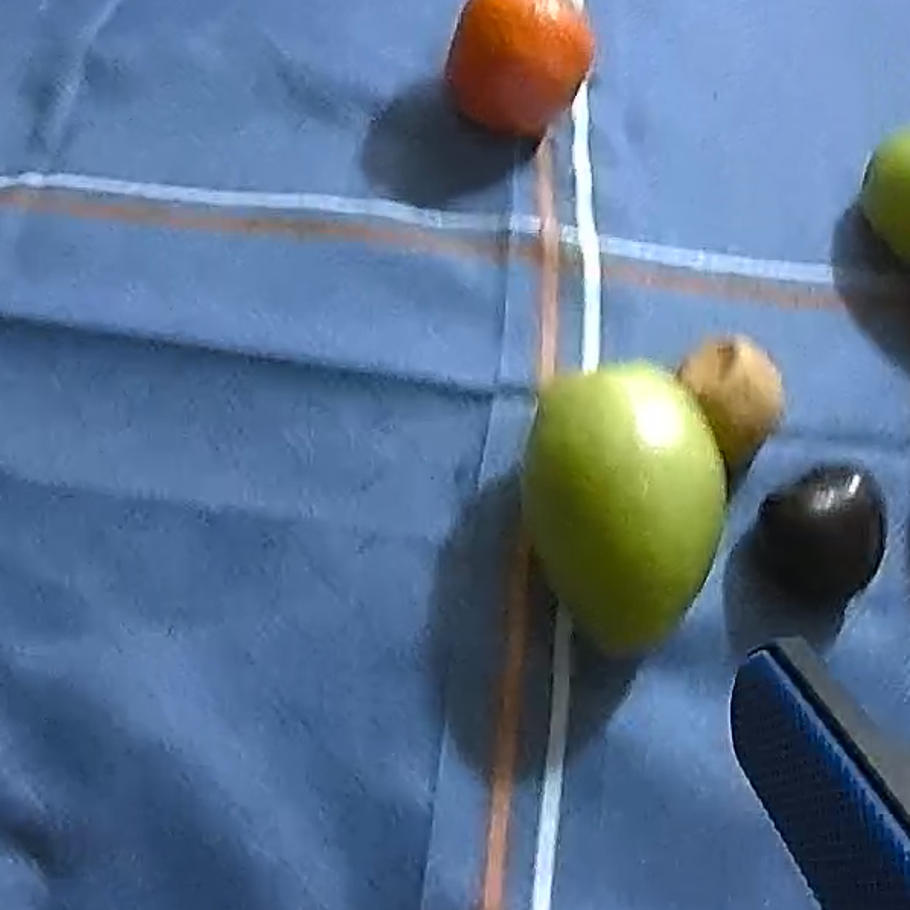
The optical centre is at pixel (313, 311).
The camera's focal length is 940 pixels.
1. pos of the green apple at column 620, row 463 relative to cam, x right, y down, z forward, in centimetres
[5.0, 1.8, 15.6]
